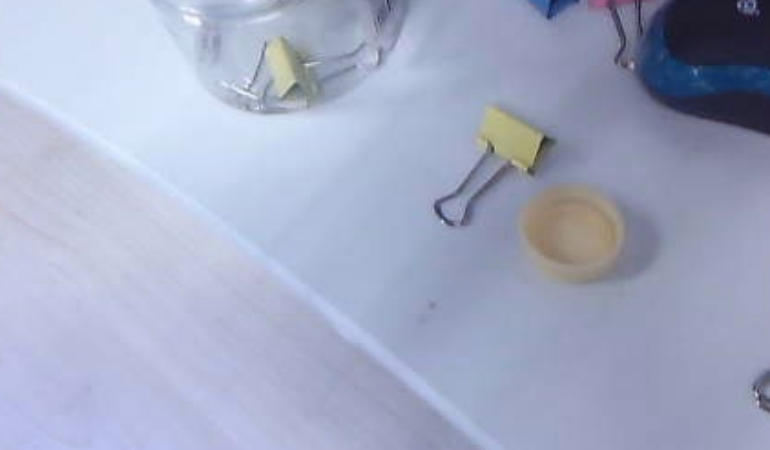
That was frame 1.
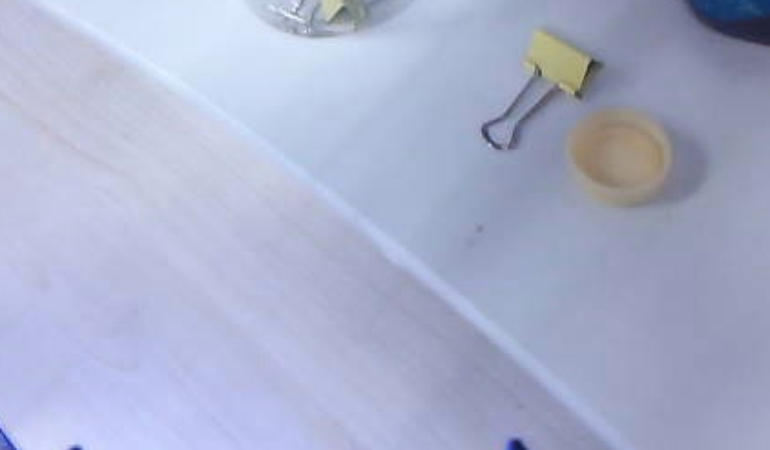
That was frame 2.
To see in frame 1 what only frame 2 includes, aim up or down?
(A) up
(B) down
B
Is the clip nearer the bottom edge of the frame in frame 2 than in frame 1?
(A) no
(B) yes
A
